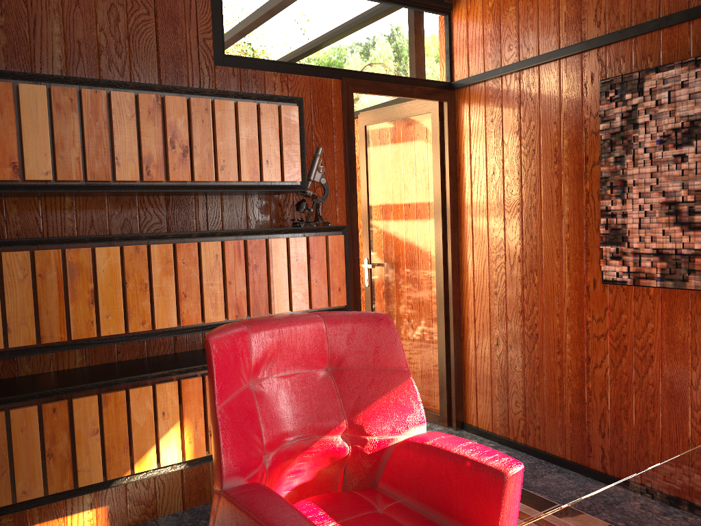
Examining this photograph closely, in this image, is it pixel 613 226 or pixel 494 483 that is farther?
pixel 613 226

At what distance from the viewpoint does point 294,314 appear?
177 cm

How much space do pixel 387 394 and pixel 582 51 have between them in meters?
1.88

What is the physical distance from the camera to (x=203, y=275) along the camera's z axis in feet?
7.59

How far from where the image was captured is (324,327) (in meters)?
1.74

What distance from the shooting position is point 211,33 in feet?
8.60

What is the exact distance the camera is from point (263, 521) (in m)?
1.16

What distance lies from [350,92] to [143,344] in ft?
5.06

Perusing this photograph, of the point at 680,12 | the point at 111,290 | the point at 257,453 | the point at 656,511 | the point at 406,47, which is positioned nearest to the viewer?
the point at 656,511

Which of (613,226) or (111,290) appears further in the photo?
(613,226)

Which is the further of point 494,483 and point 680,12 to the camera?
point 680,12

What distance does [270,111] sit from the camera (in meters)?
2.44

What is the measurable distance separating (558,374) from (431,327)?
2.82 ft

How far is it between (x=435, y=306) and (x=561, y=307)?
84cm

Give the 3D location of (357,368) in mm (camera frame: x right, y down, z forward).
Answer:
(20, 302, 1731)

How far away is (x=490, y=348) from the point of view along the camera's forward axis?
3296 mm

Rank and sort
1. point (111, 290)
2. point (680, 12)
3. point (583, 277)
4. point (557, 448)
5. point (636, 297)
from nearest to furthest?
point (111, 290)
point (680, 12)
point (636, 297)
point (583, 277)
point (557, 448)

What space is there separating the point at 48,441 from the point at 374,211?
7.71ft

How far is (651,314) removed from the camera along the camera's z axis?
251 cm

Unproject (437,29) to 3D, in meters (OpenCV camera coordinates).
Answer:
(0.48, -1.29, 3.34)

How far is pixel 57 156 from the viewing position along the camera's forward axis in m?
2.02

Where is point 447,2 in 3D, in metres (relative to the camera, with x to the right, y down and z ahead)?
(0.53, -1.43, 3.34)

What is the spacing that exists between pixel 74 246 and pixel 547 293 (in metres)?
2.10
